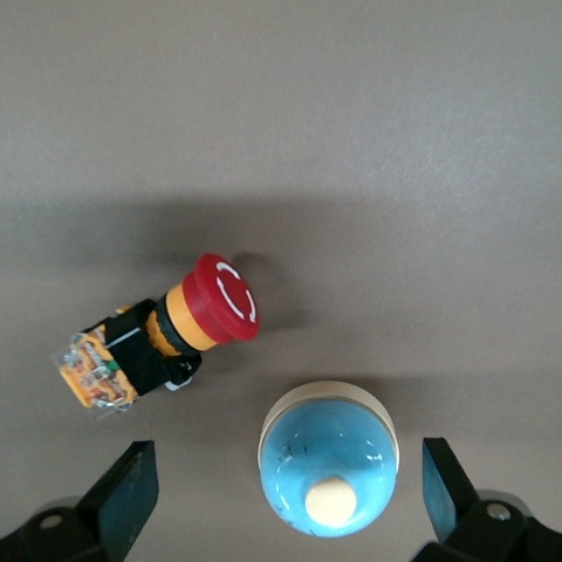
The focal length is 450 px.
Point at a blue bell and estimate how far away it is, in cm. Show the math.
Position in the image: (328, 461)
Edges: (328, 381), (328, 537)
Apparent span = 537 - 381 = 156 px
Real span ~ 6.4 cm
Distance = focal length * real span / apparent span = 450 * 6.4 / 156 = 18.5 cm
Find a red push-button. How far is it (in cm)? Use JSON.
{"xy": [164, 340], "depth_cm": 18.1}
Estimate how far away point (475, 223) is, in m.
0.195
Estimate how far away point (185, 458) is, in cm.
21.9
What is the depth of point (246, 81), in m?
0.186
